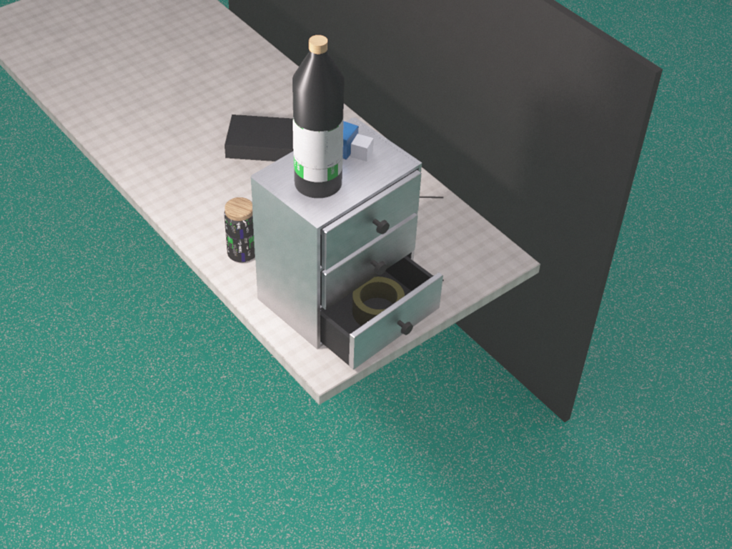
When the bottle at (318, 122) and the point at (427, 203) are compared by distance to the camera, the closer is the bottle at (318, 122).
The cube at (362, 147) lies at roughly two hundred twelve centimetres from the camera.
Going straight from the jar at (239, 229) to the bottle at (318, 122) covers forty-six centimetres.
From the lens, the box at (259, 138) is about two hundred sixty-four centimetres away.
